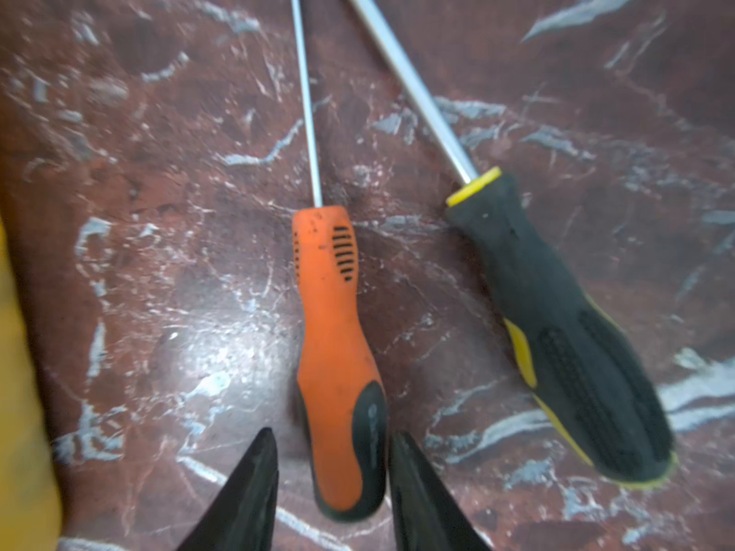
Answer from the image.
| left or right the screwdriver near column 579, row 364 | right |
